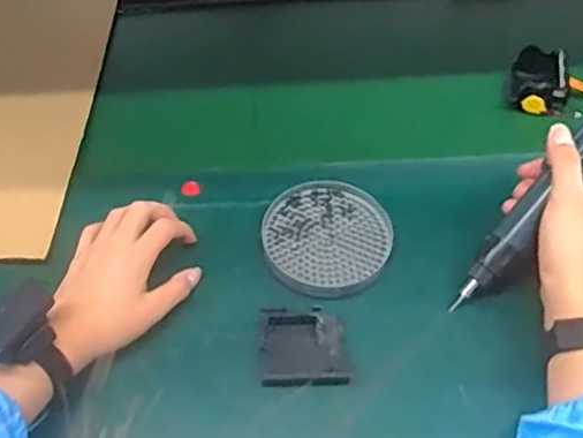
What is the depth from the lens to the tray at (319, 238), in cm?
62.5
